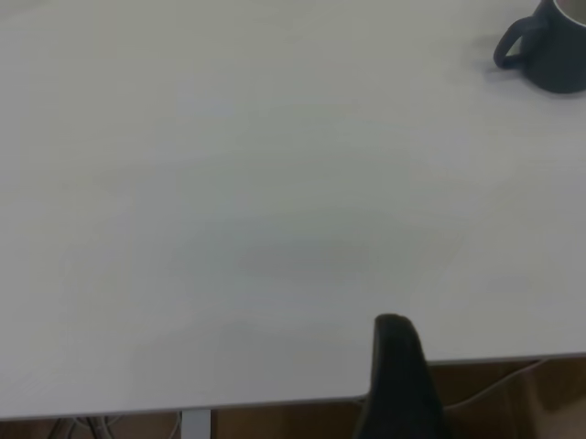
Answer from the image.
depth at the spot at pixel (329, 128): 55 centimeters.
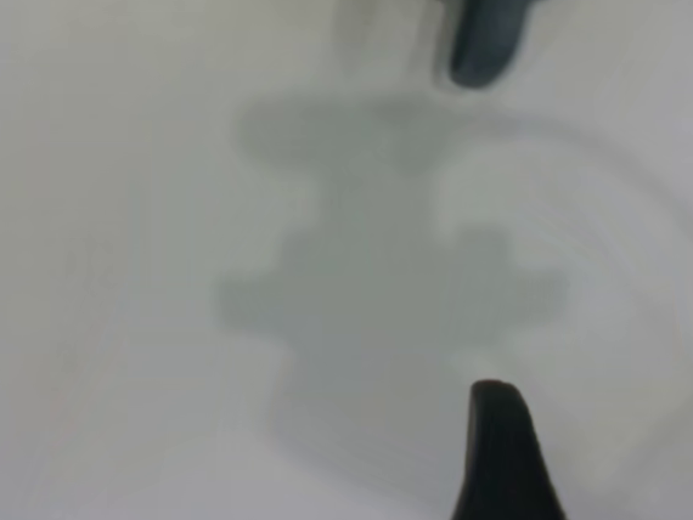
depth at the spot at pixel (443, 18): 32 centimeters.
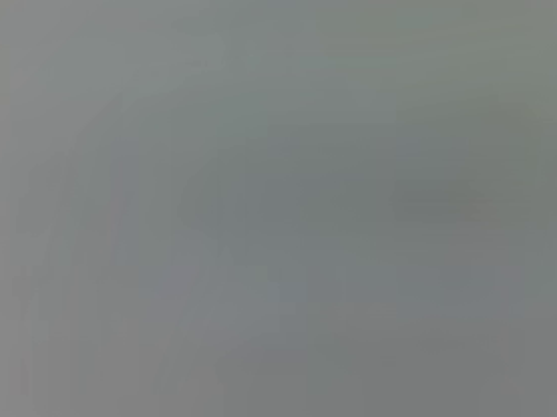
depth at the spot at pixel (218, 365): 48 centimeters.
